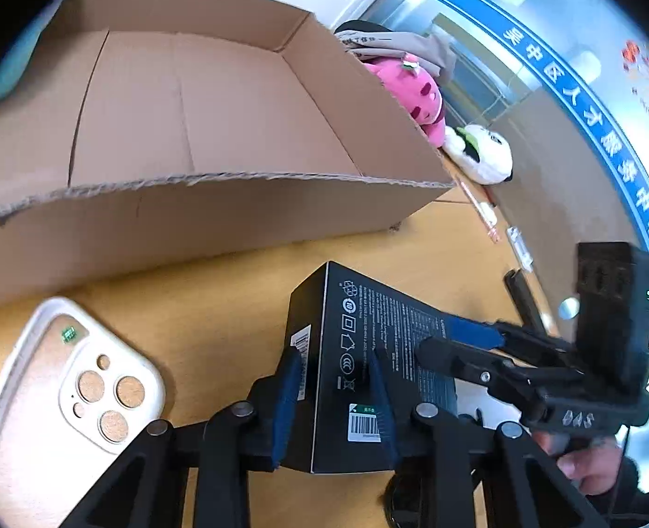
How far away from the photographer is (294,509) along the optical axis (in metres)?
0.107

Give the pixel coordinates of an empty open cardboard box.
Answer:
[202, 111]

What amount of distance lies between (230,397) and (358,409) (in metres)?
0.062

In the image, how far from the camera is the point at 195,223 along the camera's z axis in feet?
0.326

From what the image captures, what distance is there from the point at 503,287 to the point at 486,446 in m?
0.413

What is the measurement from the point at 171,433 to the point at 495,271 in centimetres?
46.4

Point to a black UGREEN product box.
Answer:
(366,353)

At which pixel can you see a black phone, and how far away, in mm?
(523, 301), 385 mm

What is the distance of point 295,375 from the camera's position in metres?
0.099

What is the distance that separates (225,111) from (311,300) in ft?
0.609

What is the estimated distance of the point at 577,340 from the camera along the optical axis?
0.465 feet

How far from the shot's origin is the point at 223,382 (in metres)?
0.126

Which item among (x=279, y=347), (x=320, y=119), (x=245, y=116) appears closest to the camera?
(x=279, y=347)

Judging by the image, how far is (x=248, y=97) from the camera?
0.792ft

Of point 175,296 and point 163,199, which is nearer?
point 163,199

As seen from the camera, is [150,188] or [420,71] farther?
[420,71]

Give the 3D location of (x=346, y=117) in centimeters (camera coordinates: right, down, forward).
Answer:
(2.2, -15.9, 28.1)

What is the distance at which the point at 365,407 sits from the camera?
0.112m

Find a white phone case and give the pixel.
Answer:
(68,399)

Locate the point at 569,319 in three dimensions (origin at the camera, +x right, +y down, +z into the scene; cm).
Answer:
(64.1, 13.7, 53.4)

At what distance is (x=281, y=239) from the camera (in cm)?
16.7
